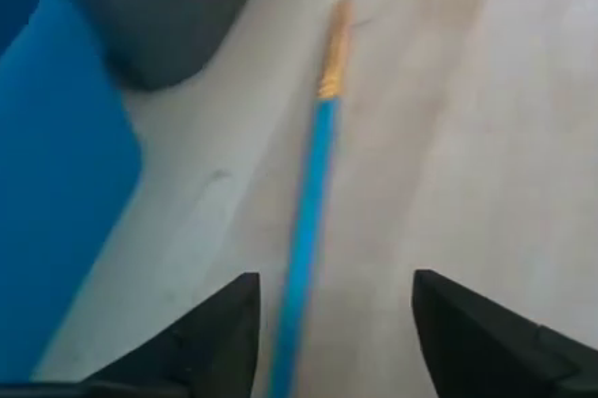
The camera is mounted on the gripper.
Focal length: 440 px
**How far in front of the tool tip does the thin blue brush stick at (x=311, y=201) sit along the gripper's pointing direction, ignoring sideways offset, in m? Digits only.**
0.027

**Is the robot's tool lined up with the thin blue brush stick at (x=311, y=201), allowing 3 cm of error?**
yes

